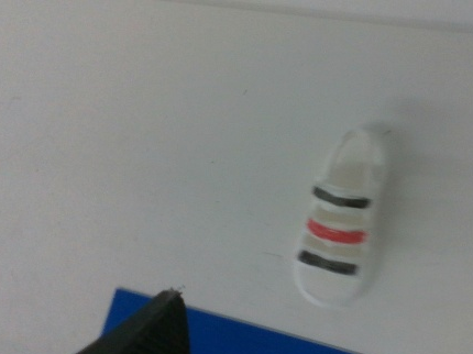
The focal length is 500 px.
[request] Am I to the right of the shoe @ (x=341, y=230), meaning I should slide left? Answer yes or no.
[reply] No
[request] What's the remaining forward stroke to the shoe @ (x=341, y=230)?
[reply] Around 20.7 cm
